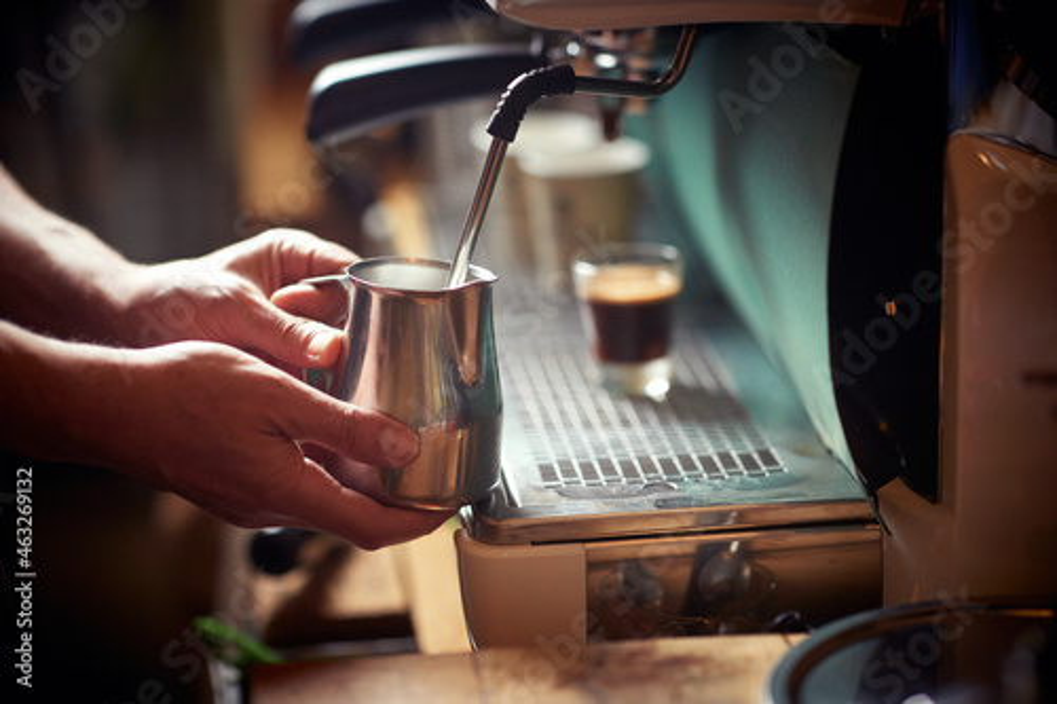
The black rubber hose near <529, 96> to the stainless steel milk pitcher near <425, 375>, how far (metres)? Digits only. 0.108
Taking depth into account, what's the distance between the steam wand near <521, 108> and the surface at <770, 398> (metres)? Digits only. 0.241
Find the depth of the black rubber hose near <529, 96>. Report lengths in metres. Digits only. 0.633
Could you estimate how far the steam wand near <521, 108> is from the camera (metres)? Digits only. 0.631
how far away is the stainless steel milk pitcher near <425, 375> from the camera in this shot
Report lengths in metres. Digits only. 0.634
